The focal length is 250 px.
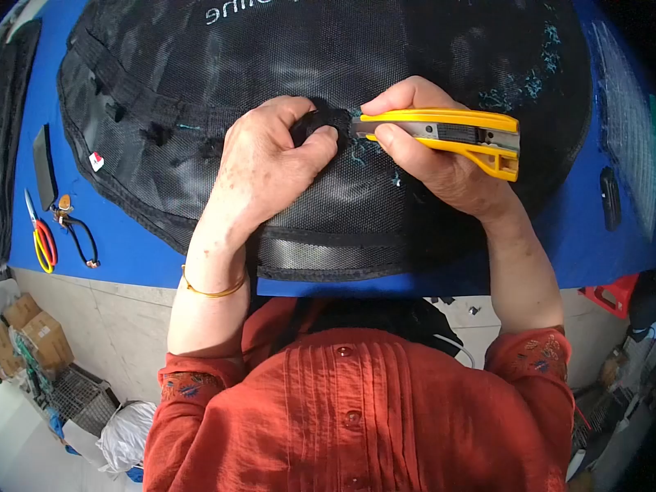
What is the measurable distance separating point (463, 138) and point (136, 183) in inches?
11.92

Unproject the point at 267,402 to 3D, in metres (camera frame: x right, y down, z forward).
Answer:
(-0.044, 0.120, 0.161)

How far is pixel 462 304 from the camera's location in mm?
1072

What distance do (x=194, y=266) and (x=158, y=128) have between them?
6.13 inches

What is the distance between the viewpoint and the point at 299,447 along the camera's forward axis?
140 millimetres

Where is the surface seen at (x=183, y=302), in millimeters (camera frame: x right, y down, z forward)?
(-147, 57, 222)

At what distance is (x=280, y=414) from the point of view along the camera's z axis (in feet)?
0.504

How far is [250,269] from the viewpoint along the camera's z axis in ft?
0.872

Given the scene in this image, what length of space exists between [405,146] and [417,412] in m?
0.199

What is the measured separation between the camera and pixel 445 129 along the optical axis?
13.6 cm

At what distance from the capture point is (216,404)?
168mm

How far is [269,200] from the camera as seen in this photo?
17.0 cm

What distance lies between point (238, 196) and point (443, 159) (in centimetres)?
14.8

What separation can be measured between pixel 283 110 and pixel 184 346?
262mm

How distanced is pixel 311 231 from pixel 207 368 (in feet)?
0.608

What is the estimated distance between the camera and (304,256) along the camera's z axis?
25.4 cm

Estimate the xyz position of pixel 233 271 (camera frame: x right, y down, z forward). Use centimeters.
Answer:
(-8.9, 2.3, 22.3)

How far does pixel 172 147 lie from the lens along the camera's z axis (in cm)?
20.4
